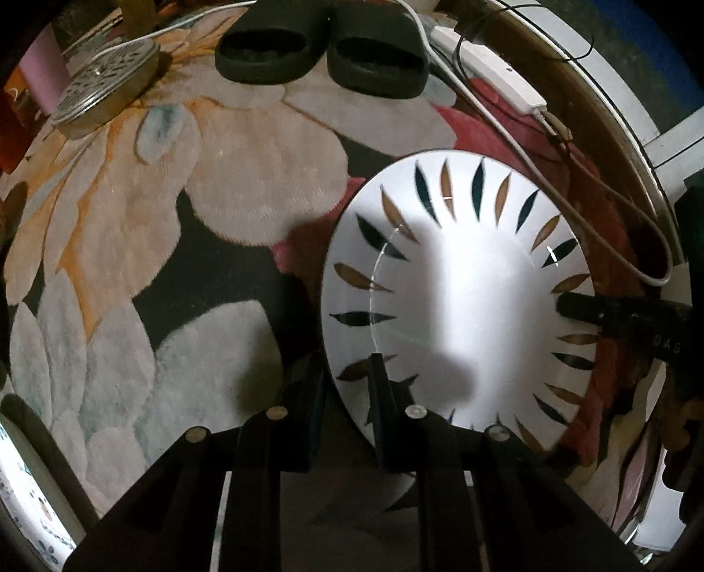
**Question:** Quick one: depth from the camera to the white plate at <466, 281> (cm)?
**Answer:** ~15.9 cm

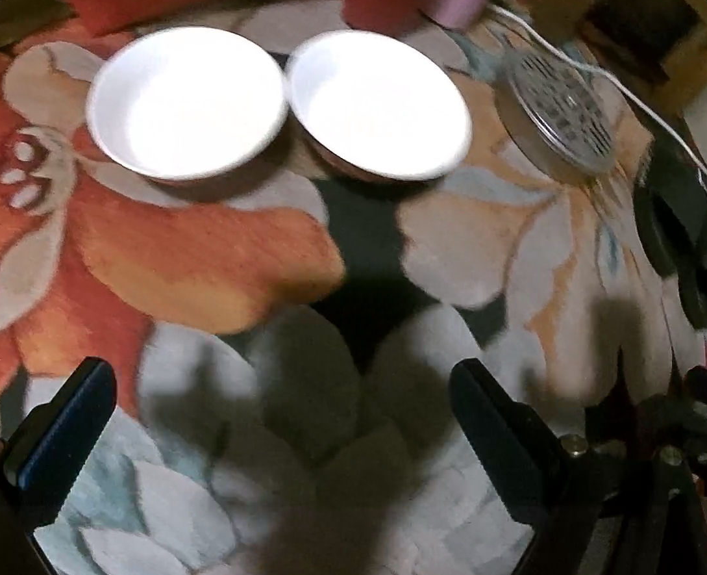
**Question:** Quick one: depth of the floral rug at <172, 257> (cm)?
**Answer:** ~20.5 cm

